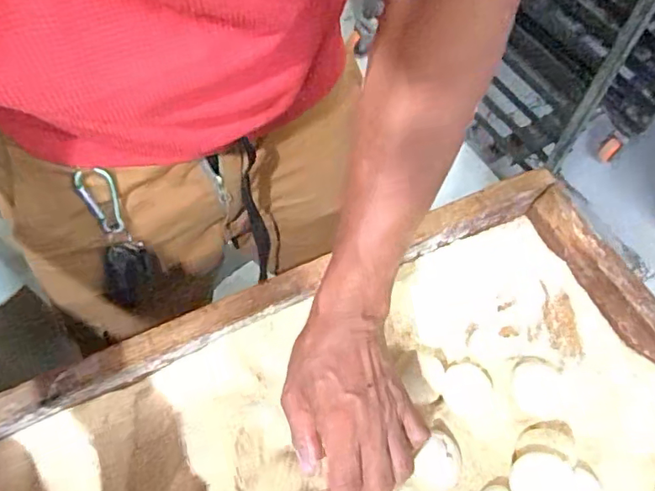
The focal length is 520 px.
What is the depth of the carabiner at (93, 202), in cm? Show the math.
Opposite edges: (78, 169), (122, 231)
Physical span ≈ 6.7 cm
Apparent span = √((122 - 78)² + (231 - 169)²) = 76 px
Distance from the camera = focal length × physical span / apparent span = 520 × 6.7 / 76 = 45.8 cm
